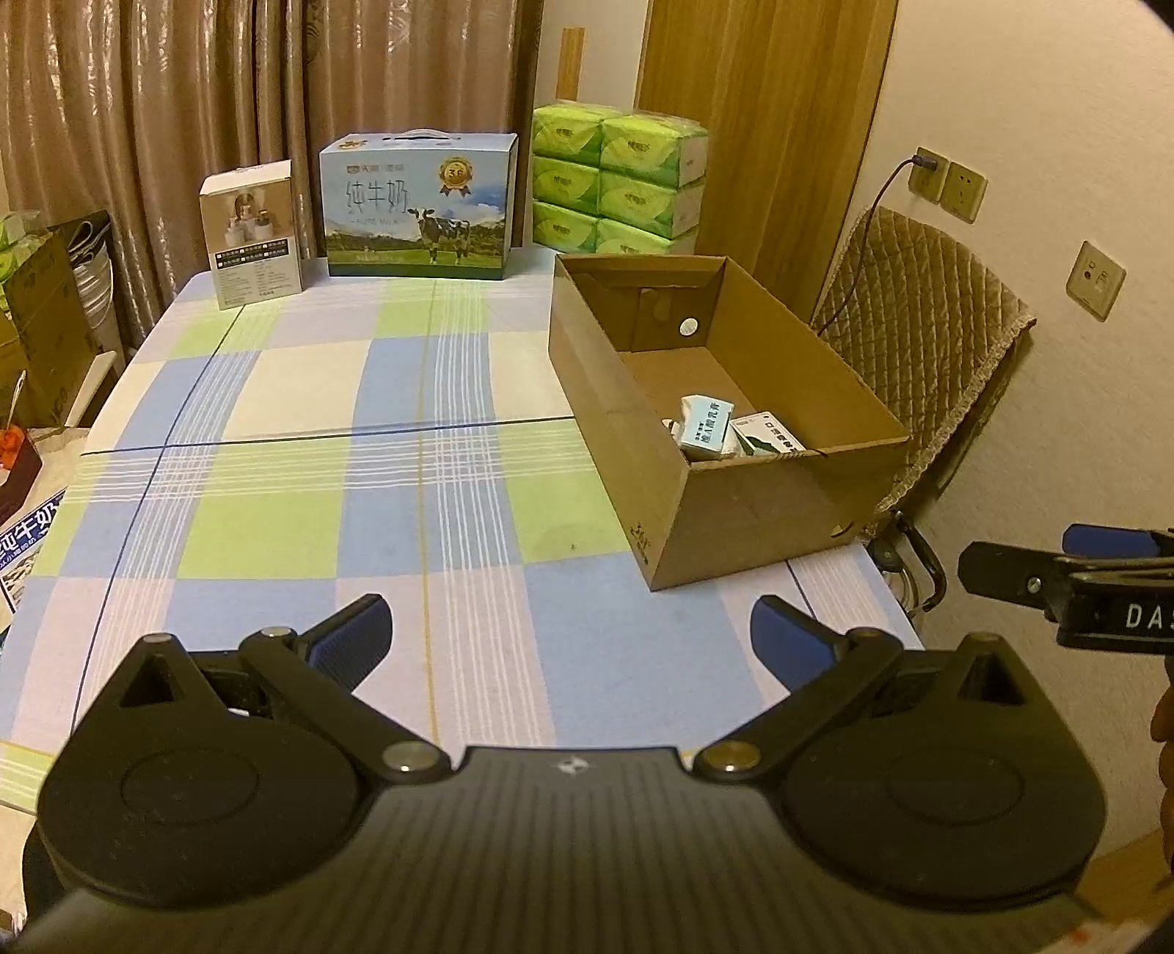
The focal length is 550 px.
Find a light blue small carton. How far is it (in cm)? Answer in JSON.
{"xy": [706, 430], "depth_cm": 33.7}
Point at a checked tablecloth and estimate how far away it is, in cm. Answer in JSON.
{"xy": [330, 470], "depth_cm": 48.0}
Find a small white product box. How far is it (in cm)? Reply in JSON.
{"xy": [253, 231], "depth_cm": 61.7}
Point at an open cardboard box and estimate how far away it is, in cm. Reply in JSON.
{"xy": [742, 514], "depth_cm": 37.7}
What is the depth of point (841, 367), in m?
0.456
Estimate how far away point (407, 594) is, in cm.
39.5
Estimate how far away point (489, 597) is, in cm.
40.2
